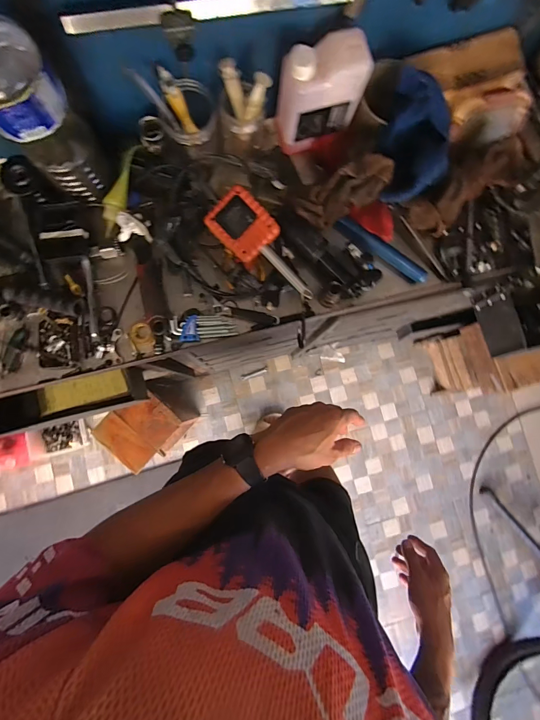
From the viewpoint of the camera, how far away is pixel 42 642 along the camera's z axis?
0.181m

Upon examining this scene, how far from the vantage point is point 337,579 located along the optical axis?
1.135 feet

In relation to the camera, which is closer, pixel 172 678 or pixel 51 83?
pixel 172 678

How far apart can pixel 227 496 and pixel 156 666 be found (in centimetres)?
19.9

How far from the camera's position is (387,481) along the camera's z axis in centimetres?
151.9

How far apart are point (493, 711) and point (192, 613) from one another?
6.718 feet

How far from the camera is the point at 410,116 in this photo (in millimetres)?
577

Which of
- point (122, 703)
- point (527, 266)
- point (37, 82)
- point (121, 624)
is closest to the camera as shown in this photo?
point (122, 703)

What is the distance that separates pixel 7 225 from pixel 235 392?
1035 mm

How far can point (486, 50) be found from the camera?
60.6 centimetres

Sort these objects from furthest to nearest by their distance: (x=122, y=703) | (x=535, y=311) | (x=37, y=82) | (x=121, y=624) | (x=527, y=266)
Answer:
(x=535, y=311), (x=527, y=266), (x=37, y=82), (x=121, y=624), (x=122, y=703)

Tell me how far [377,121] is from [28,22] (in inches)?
19.82

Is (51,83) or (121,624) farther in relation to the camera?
(51,83)

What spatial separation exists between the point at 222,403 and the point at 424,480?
37.91 inches

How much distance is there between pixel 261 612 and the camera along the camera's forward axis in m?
0.236

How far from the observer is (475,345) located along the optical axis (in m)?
1.221

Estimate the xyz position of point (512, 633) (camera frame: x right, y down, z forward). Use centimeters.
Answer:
(103.0, 116.4, 145.0)

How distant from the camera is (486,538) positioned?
4.958 feet

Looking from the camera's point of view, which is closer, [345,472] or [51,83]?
[51,83]

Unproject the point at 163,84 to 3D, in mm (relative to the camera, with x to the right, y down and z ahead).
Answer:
(-167, -430, 532)

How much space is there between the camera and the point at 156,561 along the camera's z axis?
343mm

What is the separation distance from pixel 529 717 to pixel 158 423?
1948 mm

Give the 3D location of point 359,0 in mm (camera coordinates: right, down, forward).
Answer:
(122, -492, 467)
